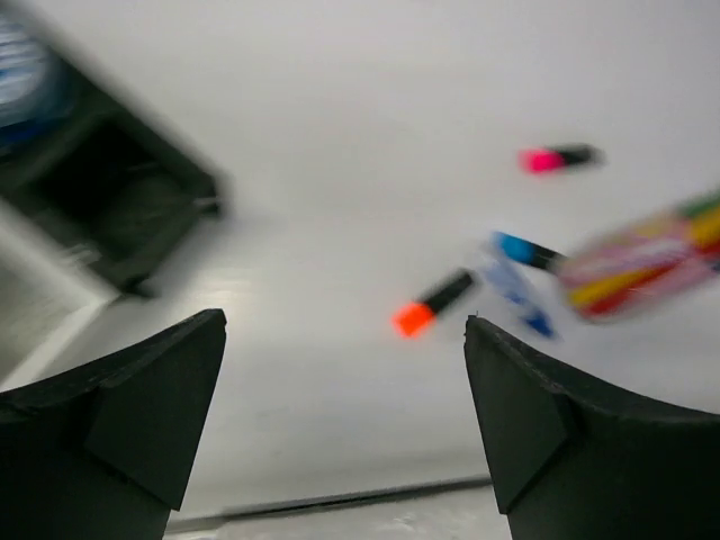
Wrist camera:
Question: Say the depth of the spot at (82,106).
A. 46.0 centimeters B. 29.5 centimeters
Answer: B

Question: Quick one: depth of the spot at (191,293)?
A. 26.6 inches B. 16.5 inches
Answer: B

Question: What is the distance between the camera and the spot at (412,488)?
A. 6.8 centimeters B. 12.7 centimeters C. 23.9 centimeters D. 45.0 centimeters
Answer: D

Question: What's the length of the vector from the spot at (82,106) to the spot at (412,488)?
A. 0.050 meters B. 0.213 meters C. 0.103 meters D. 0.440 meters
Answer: D

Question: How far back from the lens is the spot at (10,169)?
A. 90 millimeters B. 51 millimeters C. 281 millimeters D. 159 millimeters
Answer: C

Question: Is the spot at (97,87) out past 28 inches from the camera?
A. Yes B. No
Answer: B

